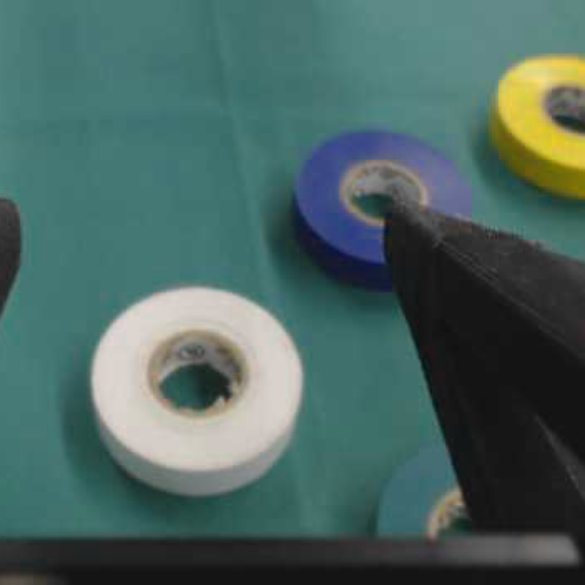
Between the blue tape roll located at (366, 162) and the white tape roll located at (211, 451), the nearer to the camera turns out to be the white tape roll.
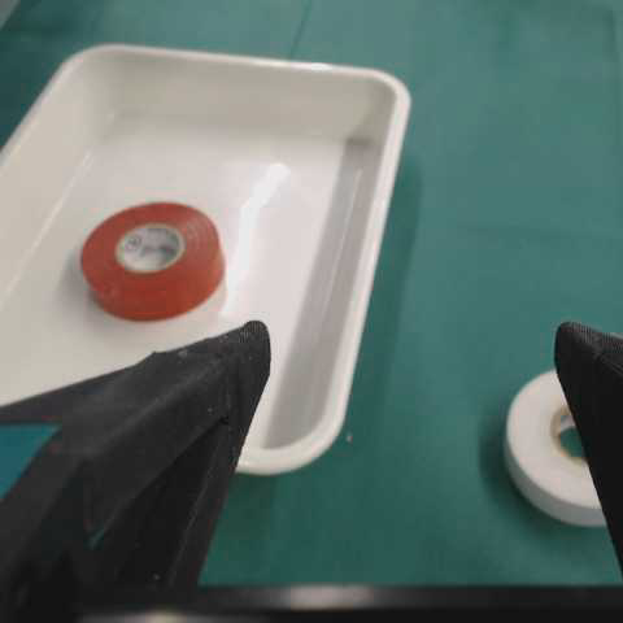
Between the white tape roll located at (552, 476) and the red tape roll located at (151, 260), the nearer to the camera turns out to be the white tape roll.
